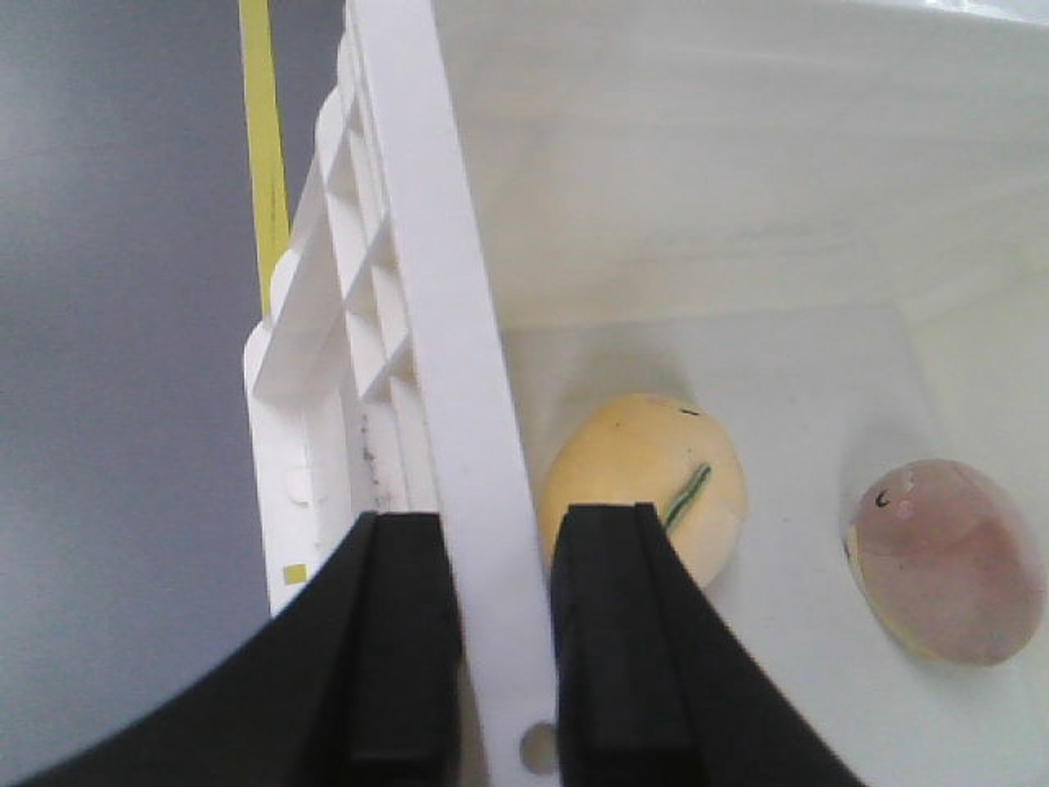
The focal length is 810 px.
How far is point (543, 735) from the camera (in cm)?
10.0
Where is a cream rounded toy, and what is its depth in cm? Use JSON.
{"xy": [646, 450], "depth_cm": 31.7}
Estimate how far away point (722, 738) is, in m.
0.071
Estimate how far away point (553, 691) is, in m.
0.101
